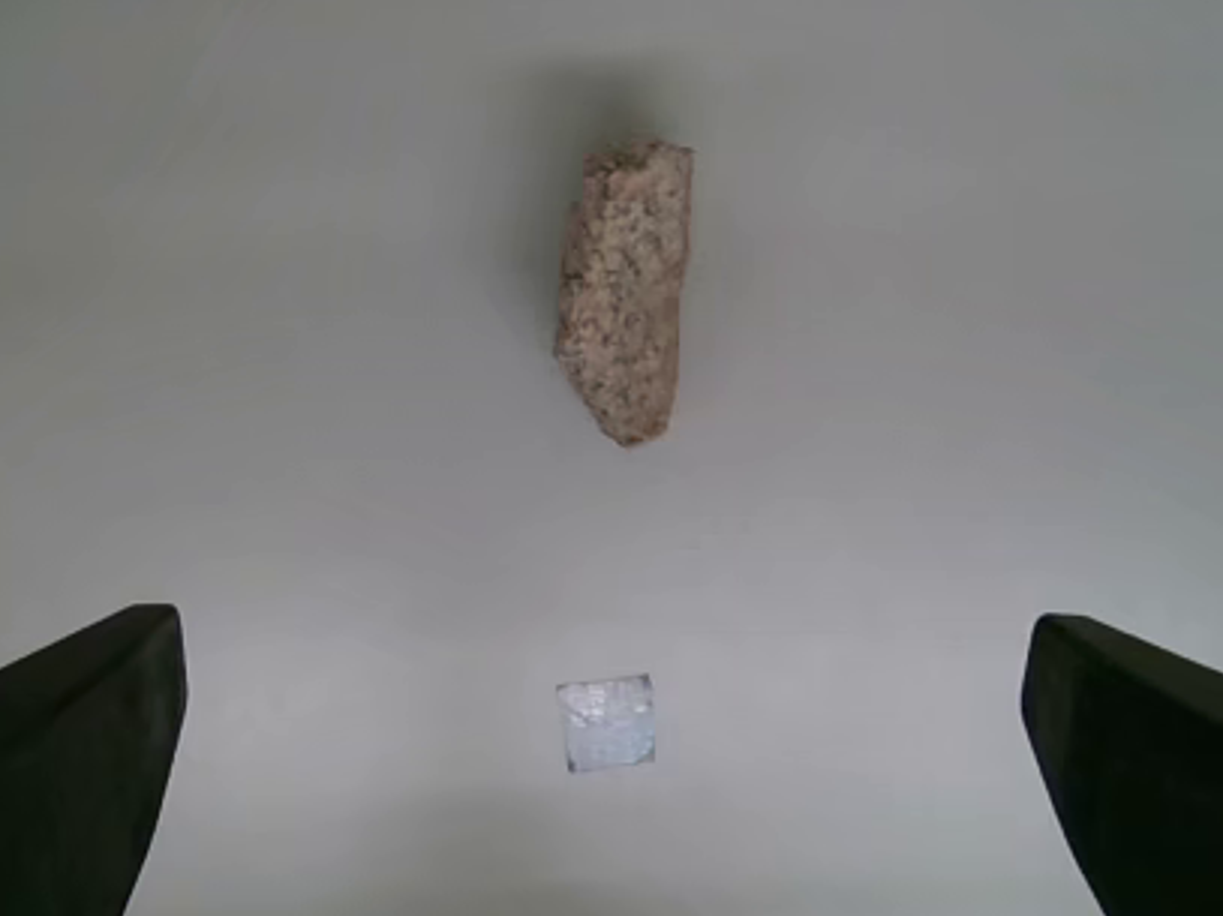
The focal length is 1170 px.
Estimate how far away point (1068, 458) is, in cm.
28.6
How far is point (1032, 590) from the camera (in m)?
0.296
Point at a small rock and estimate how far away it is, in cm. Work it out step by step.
Location: (623, 268)
Opposite edges: (611, 435), (634, 148)
Size in pixels = √((634 − 611)² + (435 − 148)²) = 288 px
True size ≈ 6.1 cm
Depth = focal length × true size / size in pixels = 1170 × 6.1 / 288 = 24.8 cm
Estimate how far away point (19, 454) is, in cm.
27.6
